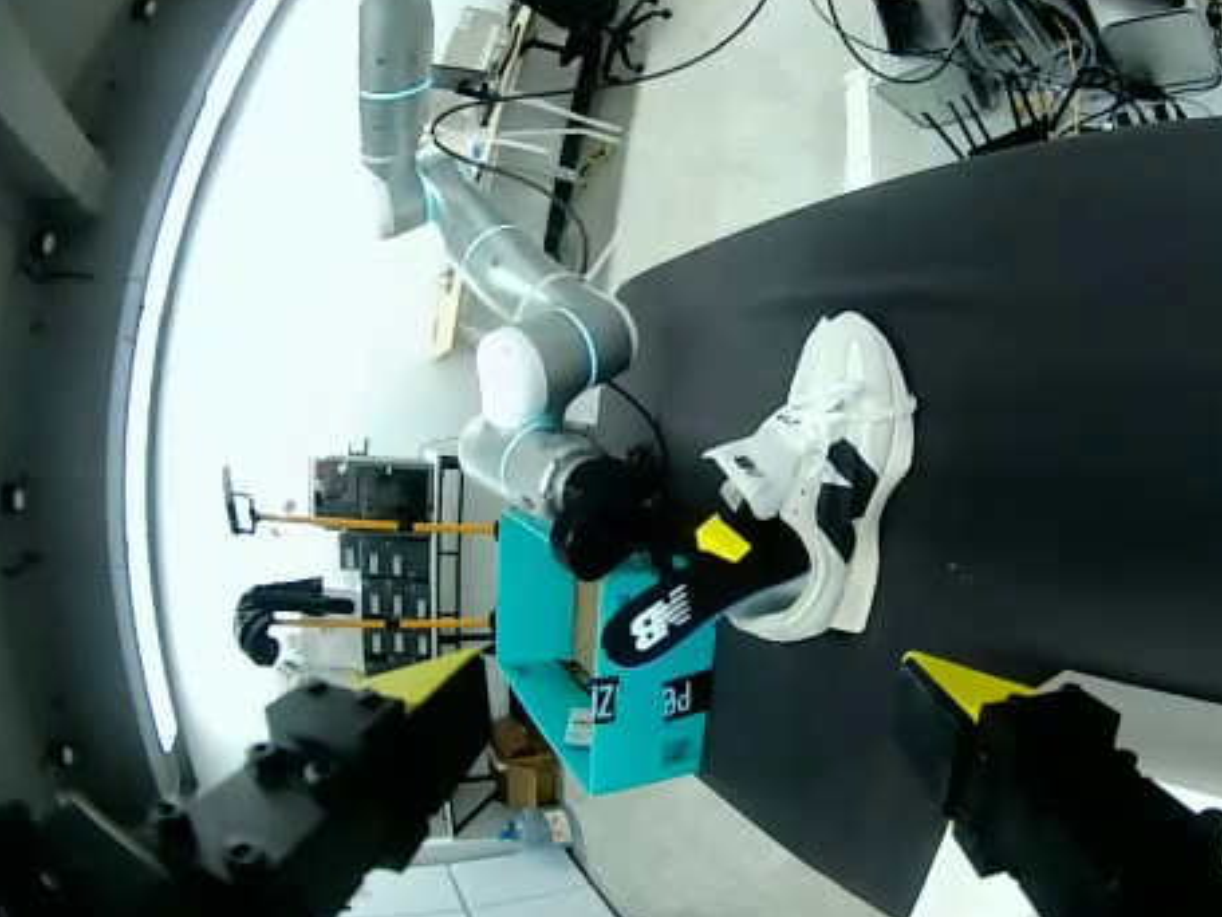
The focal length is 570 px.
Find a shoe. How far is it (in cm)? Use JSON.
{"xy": [824, 462], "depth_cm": 43.2}
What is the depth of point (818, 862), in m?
0.480
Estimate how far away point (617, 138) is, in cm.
287.9
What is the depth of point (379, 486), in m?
2.593
